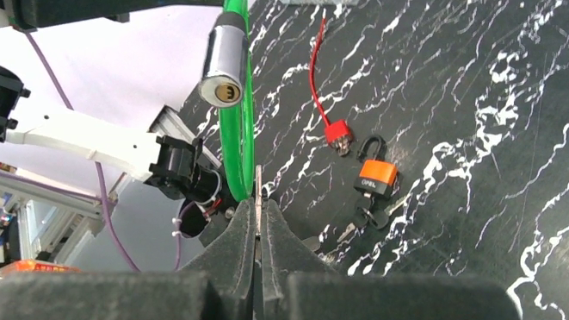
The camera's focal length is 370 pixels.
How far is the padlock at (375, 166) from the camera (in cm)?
45.7
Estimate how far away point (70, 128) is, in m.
0.505
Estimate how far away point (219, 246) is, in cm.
9.5
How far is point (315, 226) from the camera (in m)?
0.523
